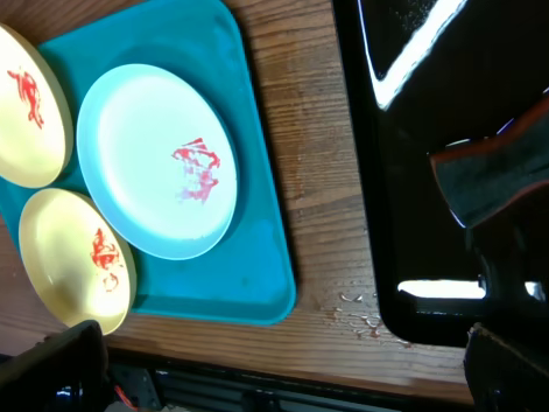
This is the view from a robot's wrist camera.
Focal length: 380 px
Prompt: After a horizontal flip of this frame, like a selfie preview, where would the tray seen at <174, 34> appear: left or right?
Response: right

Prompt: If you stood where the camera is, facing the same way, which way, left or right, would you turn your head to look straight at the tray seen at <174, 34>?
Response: left

